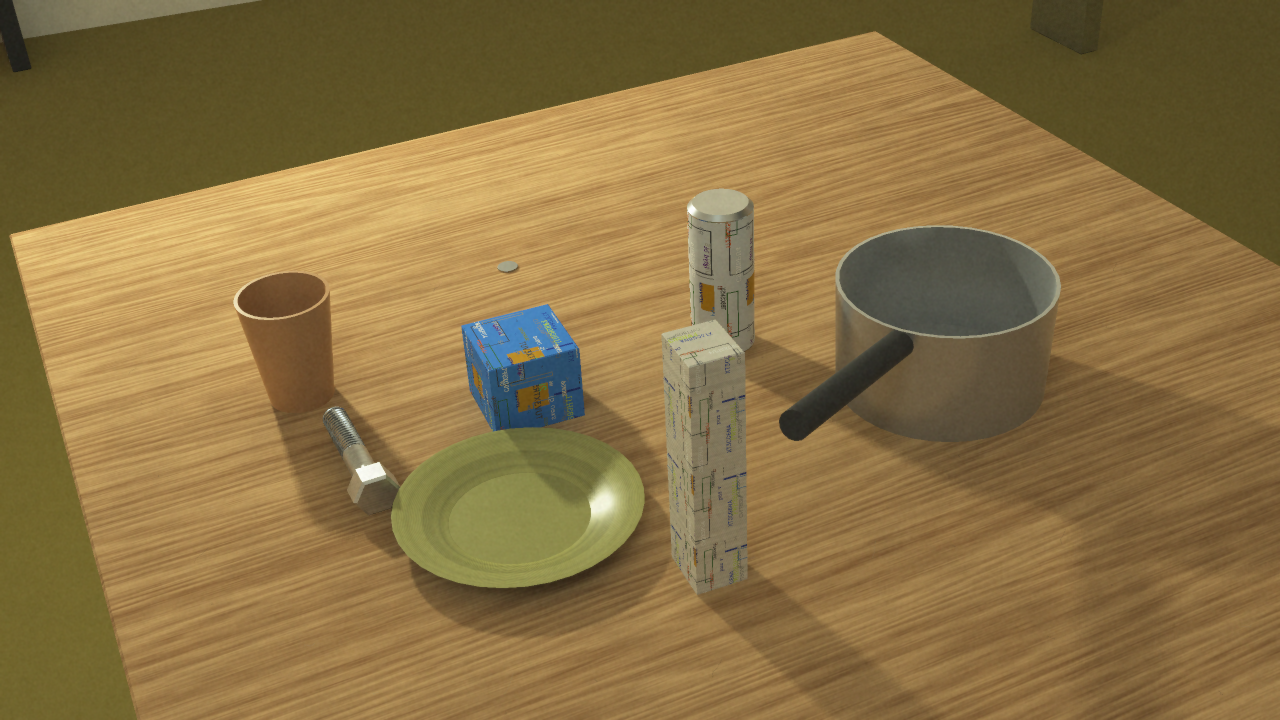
Input: Tell me the distance from the camera to the plate seen at (517, 507).
[A] 110.5 cm [B] 52.4 cm
Output: [A] 110.5 cm
Input: Distance from the bolt seen at (365, 473) to the pot seen at (935, 368)?
[A] 42.2 cm [B] 20.1 cm
Output: [A] 42.2 cm
Input: Give me the direct distance from the cup seen at (291, 339) to the plate seen at (517, 507).
[A] 12.8 cm [B] 23.0 cm
Output: [B] 23.0 cm
Input: Point (978, 301) from point (702, 293), distance?
[A] 48.3 cm [B] 23.2 cm [C] 11.1 cm
Output: [B] 23.2 cm
Input: Range to the cup seen at (291, 339)?
[A] 117.8 cm [B] 70.8 cm
Output: [A] 117.8 cm
Input: The pot seen at (935, 368) is how far from the camera?
[A] 52.8 cm [B] 111.6 cm
Output: [B] 111.6 cm
Input: Give the depth of the bolt seen at (365, 473) relative to the camera.
[A] 202.3 cm [B] 110.3 cm
Output: [B] 110.3 cm
